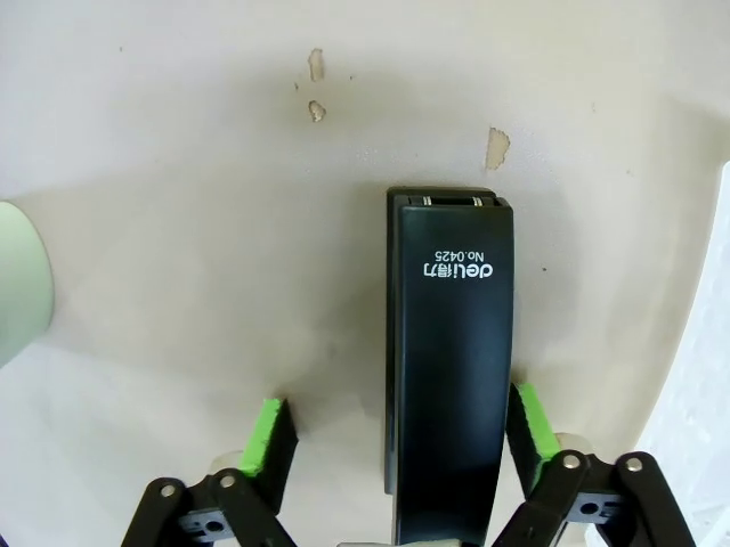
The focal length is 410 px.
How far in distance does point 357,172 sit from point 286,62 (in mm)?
42

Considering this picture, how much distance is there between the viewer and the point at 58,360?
0.149 meters

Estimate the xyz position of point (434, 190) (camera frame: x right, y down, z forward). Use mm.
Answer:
(18, -30, 115)

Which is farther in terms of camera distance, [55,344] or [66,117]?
[55,344]

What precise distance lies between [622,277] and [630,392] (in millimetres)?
54

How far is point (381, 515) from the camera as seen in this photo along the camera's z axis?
171 millimetres

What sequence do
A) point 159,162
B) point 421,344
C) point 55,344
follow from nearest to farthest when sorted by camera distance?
1. point 421,344
2. point 159,162
3. point 55,344

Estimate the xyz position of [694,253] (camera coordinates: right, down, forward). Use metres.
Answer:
(0.127, -0.016, 0.128)

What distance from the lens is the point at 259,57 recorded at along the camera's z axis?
0.362 ft

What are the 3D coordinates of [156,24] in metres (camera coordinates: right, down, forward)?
(-0.073, -0.091, 0.105)

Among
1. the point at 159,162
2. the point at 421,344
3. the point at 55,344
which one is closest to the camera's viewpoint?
the point at 421,344

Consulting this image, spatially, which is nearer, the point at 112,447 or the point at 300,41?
the point at 300,41

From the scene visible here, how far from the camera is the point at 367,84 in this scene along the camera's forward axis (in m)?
0.114

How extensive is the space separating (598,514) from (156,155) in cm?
17.3

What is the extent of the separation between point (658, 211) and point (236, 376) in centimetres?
16.9

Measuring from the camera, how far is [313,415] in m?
0.152

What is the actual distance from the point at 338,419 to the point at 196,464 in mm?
73

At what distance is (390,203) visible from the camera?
117 millimetres

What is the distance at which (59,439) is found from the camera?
16.5cm

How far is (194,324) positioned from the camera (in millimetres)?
140

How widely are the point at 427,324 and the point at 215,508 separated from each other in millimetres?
70

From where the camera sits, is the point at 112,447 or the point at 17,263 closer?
the point at 17,263

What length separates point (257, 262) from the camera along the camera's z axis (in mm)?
133
